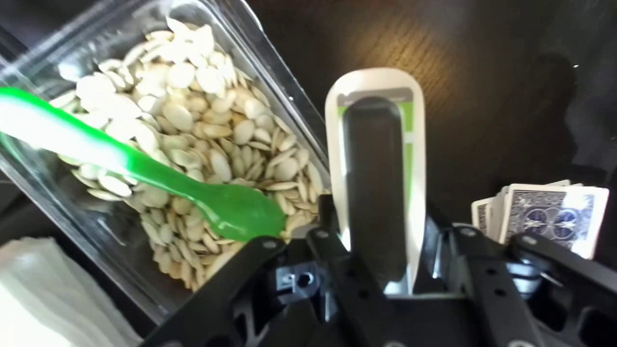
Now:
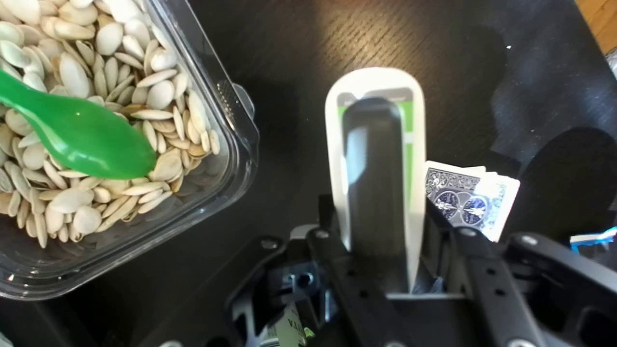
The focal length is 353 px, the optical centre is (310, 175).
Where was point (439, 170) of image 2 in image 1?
[524, 191]
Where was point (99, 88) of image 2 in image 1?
[237, 171]
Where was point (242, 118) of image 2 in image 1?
hidden
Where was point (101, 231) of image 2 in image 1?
hidden
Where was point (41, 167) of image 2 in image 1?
[201, 239]
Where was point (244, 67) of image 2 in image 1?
hidden
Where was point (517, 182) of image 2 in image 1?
[606, 190]
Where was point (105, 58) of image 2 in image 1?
[240, 146]
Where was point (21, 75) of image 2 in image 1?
[185, 171]
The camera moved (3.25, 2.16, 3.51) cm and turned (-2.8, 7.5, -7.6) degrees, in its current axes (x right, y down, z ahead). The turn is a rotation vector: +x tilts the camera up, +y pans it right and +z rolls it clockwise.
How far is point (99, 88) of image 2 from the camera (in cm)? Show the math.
Match in image 1: (237, 171)
Lens distortion: small
With the camera's turn undone = (237, 171) rotated by (2.8, -7.5, 7.6) degrees = (189, 140)
Shift in x = 189 - 99 = 90 px
Pixels from centre = 189 - 310 = -121 px
Depth = (focal length * move right - pixels from centre * move ahead) / shift = (353 * 3.25 - (-121) * 3.51) / 90 = (1147.25 - (-424.71)) / 90 = 1571.96 / 90 = 17.5 cm
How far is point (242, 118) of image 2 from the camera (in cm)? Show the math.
Match in image 1: hidden, so can't triangulate
Estimated depth ≈ 18.8 cm
